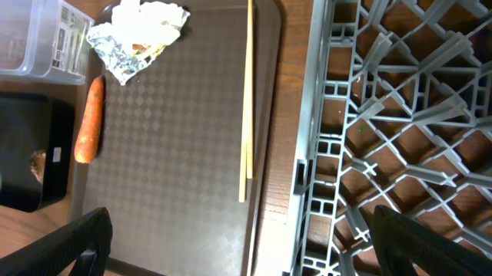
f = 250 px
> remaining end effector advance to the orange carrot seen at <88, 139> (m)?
Still 0.262 metres.
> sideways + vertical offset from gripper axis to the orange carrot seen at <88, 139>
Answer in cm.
The gripper should go 23.4 centimetres to the left and 8.6 centimetres down.
